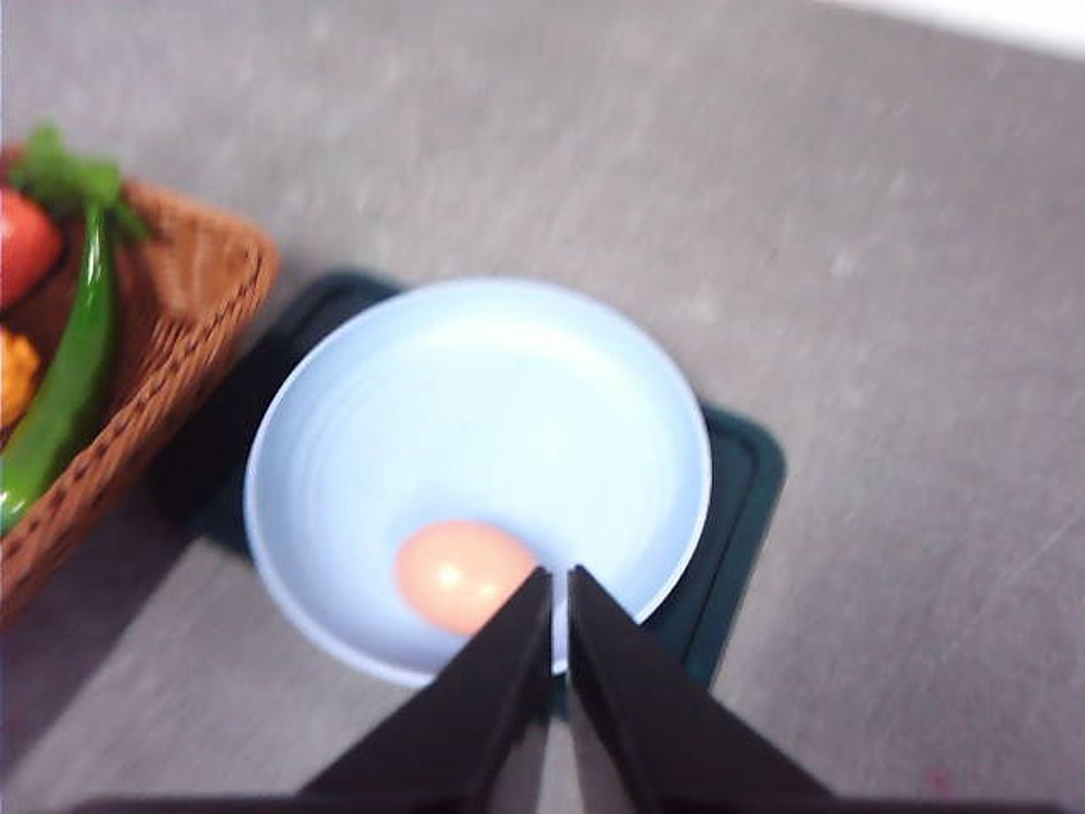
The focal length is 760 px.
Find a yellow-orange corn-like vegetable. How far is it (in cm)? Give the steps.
Position in the image: (21, 363)
Edge pixels: (20, 336), (20, 418)
Apparent span = 418 − 336 = 82 px
Real span ≈ 3.9 cm
Distance from the camera = focal length × real span / apparent span = 760 × 3.9 / 82 = 36.1 cm
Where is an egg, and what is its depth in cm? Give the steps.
Position in the image: (458, 567)
Edge pixels: (415, 610), (497, 529)
Apparent span = √((497 − 415)² + (610 − 529)²) = 115 px
Real span ≈ 4.5 cm
Distance from the camera = focal length × real span / apparent span = 760 × 4.5 / 115 = 29.7 cm
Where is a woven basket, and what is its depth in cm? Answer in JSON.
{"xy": [194, 284], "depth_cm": 39.1}
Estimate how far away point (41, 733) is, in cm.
29.8
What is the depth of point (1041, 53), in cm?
56.3
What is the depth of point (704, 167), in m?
0.490
